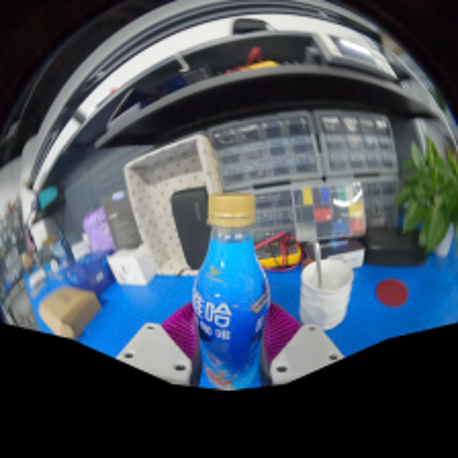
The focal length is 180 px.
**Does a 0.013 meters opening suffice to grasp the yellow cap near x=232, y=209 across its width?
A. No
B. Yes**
A

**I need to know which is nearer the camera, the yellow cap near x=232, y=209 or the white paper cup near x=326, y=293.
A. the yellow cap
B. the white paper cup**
A

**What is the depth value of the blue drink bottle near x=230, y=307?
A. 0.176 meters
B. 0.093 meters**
B

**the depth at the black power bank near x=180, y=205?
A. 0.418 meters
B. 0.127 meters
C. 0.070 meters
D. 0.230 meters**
A

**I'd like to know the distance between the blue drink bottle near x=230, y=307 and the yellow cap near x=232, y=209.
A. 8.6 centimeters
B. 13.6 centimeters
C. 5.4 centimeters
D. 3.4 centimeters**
C

